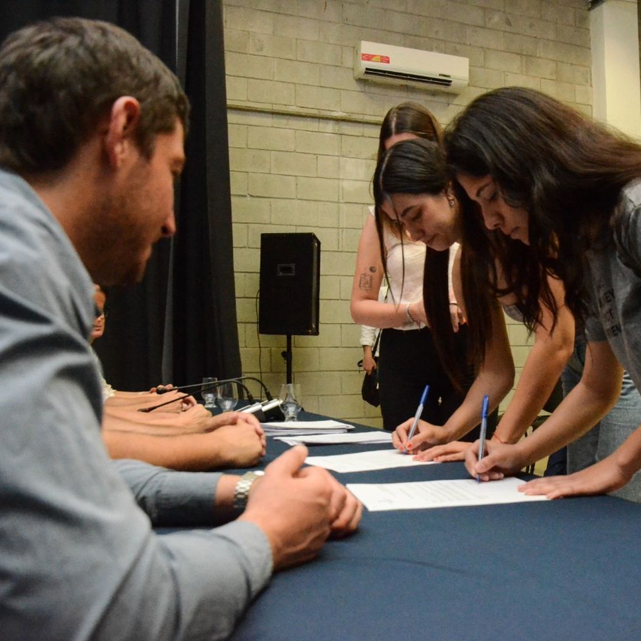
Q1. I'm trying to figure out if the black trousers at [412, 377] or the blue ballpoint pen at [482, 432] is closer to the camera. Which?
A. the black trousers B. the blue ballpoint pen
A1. B. the blue ballpoint pen

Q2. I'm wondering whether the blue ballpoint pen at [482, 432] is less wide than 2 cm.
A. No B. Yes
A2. B. Yes

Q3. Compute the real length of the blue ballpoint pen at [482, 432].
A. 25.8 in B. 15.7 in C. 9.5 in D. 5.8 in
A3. D. 5.8 in

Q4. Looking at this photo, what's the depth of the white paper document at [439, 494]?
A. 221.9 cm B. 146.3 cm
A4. B. 146.3 cm

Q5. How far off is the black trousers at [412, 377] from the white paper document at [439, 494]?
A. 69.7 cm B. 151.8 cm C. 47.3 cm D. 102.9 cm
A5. D. 102.9 cm

